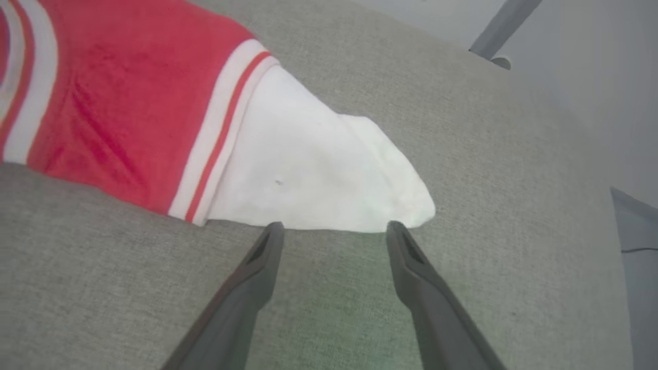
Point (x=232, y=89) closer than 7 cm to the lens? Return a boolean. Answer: false
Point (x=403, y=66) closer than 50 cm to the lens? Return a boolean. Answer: true
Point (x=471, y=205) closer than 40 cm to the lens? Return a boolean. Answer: true
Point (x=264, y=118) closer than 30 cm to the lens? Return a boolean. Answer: true
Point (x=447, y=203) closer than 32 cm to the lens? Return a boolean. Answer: true
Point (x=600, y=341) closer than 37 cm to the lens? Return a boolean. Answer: true
